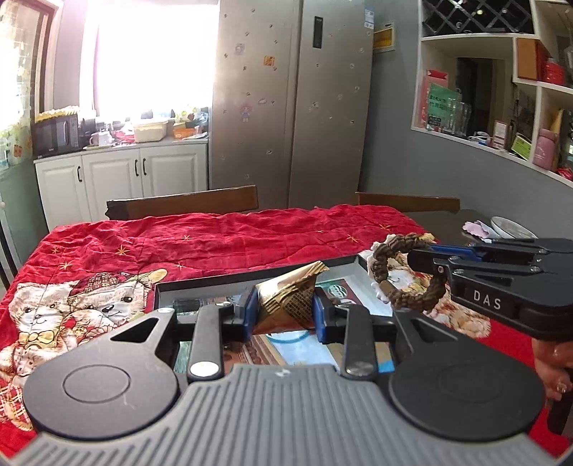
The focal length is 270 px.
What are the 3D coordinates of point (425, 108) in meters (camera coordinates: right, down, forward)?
(0.714, -0.596, 1.107)

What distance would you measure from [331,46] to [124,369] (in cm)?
160.0

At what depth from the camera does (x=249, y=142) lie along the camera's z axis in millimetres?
1355

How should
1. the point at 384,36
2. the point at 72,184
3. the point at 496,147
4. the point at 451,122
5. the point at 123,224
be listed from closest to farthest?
the point at 123,224, the point at 496,147, the point at 451,122, the point at 384,36, the point at 72,184

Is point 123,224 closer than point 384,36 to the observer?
Yes

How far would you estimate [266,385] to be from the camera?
0.180 feet

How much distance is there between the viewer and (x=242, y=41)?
110.2cm

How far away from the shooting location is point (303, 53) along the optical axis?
1.211 m

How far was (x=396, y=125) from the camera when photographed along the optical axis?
4.362ft

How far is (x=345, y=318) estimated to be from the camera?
0.331 ft

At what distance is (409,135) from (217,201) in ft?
3.551

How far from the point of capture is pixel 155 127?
1611 mm

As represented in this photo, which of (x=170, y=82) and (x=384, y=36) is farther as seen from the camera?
(x=170, y=82)

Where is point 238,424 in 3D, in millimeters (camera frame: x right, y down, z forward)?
(-9, 39, 42)

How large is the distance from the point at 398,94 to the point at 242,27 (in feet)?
3.007

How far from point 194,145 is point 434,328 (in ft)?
5.748

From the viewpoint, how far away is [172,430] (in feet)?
0.123

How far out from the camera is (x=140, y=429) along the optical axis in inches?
1.42

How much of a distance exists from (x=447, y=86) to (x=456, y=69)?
24.7 centimetres

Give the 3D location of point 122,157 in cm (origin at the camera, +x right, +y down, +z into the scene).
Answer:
(-106.1, -46.3, 148.0)

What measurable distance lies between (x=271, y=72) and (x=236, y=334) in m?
1.404

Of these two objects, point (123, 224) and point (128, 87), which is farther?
point (128, 87)

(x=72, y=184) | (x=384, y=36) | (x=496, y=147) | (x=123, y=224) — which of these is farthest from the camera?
(x=72, y=184)
